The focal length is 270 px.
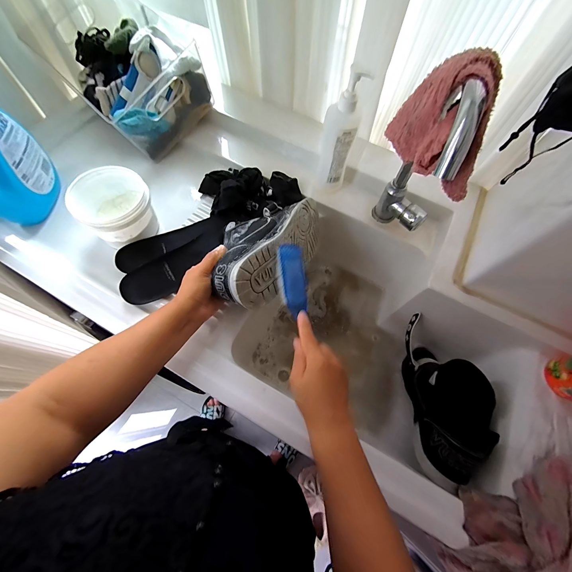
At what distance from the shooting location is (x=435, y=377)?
1.498ft

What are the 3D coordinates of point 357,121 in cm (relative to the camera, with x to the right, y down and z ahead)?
(12.3, -28.1, 46.5)

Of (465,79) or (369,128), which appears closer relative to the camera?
(465,79)

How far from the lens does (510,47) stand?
452 millimetres

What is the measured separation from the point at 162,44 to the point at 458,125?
23.15 inches

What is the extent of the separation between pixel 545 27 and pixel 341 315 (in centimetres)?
57.0

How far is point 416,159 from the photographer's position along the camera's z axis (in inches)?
13.54

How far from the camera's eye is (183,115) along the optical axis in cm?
60.2

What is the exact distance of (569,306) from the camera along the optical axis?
0.401m

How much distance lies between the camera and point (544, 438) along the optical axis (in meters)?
0.396

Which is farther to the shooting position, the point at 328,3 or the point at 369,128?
the point at 369,128

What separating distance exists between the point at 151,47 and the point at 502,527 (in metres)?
0.975

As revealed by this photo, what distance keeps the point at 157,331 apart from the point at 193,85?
1.724 ft

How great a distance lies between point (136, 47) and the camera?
536mm

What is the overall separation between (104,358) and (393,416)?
53.1 cm

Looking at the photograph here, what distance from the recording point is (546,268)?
396 mm

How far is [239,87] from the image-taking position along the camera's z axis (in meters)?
0.679

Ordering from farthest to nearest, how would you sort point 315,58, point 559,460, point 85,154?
point 85,154
point 315,58
point 559,460

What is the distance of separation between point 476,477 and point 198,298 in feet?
1.658

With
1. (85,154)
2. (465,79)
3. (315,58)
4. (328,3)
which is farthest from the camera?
(85,154)

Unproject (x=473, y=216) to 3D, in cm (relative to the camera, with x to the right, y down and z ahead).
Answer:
(37.7, -13.9, 54.7)

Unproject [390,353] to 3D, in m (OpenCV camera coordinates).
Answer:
(0.236, 0.152, 0.613)

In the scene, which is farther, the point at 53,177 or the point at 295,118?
the point at 295,118
